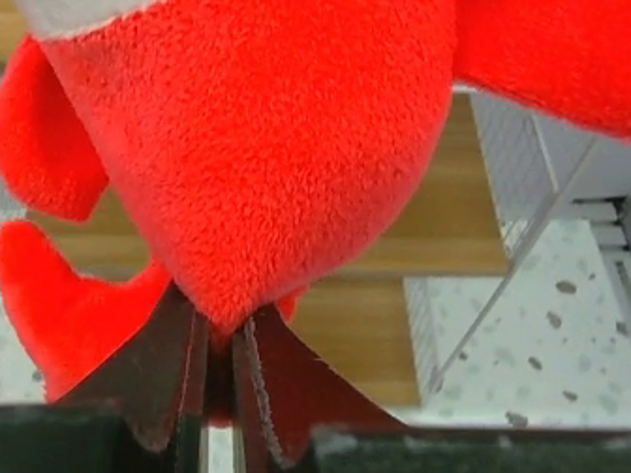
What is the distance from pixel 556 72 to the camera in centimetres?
11.1

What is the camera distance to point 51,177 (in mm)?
136

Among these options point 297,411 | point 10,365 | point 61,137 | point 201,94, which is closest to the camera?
point 297,411

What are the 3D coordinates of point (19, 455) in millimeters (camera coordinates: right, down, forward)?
(-13, 10, 32)

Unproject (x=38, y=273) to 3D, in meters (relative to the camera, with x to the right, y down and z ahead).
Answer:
(-0.058, 0.008, 0.149)

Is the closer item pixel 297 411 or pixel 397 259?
pixel 297 411

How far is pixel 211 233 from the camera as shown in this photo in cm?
10.8

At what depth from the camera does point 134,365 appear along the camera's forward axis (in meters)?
0.091

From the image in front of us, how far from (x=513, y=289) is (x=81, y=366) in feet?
2.114

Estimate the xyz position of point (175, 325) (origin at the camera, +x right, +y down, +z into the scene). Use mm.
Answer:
(-20, 13, 106)

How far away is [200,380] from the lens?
87 mm

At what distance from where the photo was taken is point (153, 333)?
10.2 cm

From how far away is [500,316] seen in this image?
2.377 ft

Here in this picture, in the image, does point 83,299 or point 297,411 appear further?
point 83,299

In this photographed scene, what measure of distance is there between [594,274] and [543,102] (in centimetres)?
68.8

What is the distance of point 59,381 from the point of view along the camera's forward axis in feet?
0.459

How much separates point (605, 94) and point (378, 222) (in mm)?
37

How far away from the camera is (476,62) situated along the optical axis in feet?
0.378

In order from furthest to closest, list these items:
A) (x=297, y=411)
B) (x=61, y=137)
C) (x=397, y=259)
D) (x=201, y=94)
(x=397, y=259)
(x=61, y=137)
(x=201, y=94)
(x=297, y=411)

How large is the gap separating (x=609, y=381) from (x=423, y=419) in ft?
0.577

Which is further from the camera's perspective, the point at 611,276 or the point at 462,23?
the point at 611,276

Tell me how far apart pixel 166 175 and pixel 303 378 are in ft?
0.118

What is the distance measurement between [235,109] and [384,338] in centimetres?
59.8
